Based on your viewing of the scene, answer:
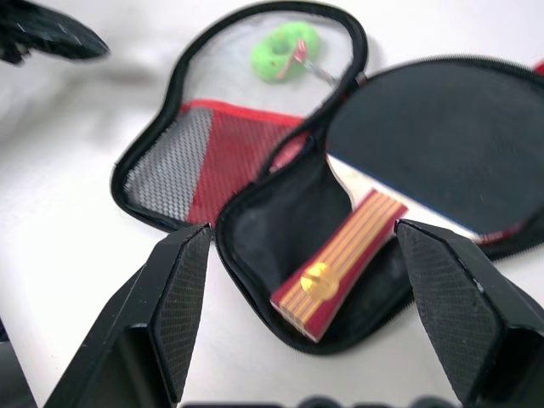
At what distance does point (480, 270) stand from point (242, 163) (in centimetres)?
20.5

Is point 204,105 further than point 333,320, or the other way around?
point 204,105

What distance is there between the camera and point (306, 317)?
0.545 feet

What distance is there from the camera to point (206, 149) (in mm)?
274

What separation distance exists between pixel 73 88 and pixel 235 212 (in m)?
0.273

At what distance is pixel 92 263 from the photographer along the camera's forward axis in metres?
0.248

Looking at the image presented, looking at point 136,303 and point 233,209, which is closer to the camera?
point 136,303

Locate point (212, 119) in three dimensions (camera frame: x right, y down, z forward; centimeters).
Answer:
(-4.7, -7.2, 28.8)

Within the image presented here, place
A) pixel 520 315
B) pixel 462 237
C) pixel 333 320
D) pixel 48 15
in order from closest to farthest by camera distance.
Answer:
1. pixel 520 315
2. pixel 462 237
3. pixel 333 320
4. pixel 48 15

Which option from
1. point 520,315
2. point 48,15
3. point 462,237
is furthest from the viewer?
point 48,15

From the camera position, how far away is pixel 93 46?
269 mm

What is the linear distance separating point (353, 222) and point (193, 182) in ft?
0.426

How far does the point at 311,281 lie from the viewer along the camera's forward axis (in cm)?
17.1

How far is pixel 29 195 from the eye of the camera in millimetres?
292

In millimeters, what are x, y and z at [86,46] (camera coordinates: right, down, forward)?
(-145, -126, 266)

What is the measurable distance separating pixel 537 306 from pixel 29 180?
362mm

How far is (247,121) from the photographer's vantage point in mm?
279

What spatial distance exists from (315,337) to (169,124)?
0.215 meters

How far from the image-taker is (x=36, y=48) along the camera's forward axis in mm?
264

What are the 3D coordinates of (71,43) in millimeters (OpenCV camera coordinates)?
(-154, -126, 260)

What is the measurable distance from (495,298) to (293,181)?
0.172 metres

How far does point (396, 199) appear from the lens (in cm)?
21.1

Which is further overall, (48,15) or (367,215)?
(48,15)
